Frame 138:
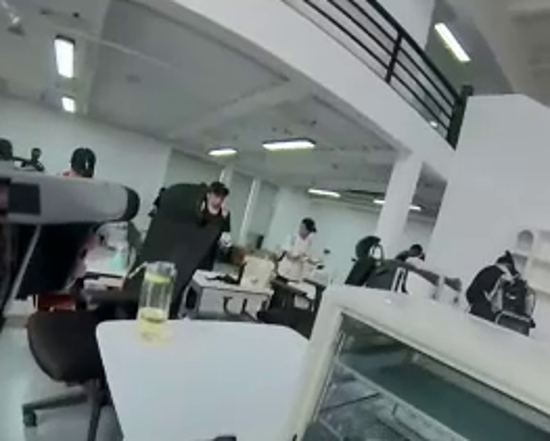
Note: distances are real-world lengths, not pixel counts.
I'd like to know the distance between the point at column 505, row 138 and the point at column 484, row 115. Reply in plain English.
0.53 m

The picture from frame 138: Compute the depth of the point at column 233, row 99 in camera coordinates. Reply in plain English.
It's about 4.16 m away.

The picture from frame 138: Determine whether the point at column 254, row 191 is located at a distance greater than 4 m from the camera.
yep

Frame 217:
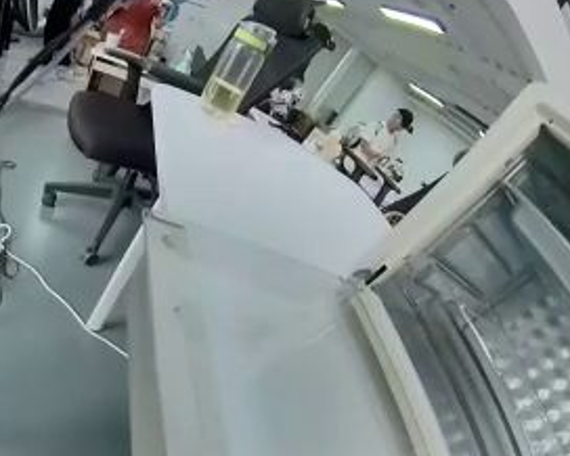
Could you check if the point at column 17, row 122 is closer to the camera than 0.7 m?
nope

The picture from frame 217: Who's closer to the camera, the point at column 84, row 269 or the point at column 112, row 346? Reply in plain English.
The point at column 112, row 346, I think.

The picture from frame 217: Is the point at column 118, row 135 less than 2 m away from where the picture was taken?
yep

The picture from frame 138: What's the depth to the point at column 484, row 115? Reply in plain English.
Close to 3.87 m.

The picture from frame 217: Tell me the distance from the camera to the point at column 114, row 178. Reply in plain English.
Looks like 1.54 m.

